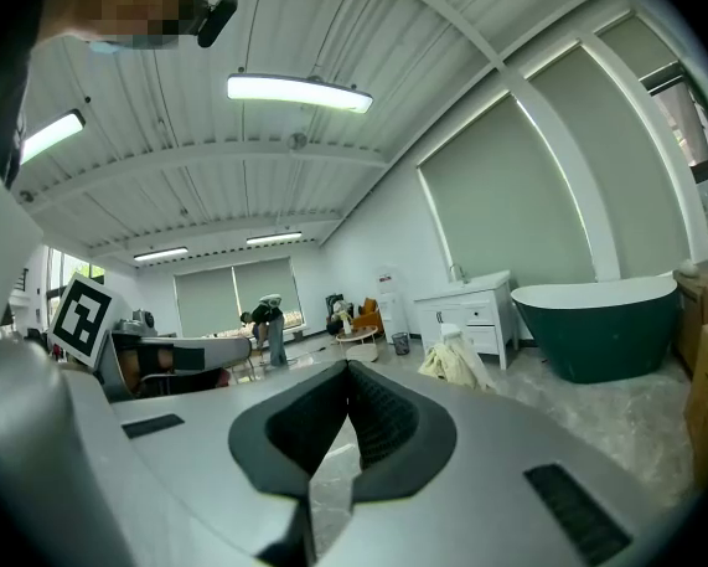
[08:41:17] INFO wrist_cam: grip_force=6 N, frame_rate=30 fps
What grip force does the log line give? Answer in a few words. 6 N
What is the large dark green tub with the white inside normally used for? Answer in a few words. Taking a bath
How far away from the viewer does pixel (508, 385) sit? 112 centimeters
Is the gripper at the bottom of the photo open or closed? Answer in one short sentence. The gripper is closed, with its fingertips touching.
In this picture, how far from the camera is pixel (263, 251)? 482 centimeters
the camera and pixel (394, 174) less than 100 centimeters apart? nope
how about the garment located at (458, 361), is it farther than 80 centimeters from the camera nope
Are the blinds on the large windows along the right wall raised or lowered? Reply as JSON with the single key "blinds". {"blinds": "lowered"}
